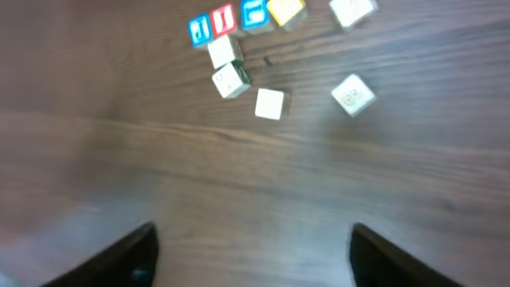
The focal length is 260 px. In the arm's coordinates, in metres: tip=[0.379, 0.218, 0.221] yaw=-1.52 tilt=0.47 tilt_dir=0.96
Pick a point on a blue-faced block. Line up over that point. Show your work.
Blue-faced block: at (199, 24)
Spot straight below the gripper: (326, 146)
Error right in the picture ~ -0.149 m
Error up in the picture ~ 0.144 m
Picture right, in the arm's axes = (cos(yaw), sin(yaw)) = (cos(-1.52), sin(-1.52)) = (0.051, -0.999)
Picture up, in the arm's axes = (-sin(yaw), cos(yaw)) = (0.999, 0.051)
Move = error right * picture right + error up * picture up = -0.149 * (0.051, -0.999) + 0.144 * (0.999, 0.051) = (0.136, 0.156) m
Goal = tip + move = (0.379, 0.218) + (0.136, 0.156) = (0.515, 0.374) m
Distance to move = sqrt(0.136**2 + 0.156**2) = 0.207 m
Lined up before moving (within 0.02 m)? 0.207 >= 0.02, so no
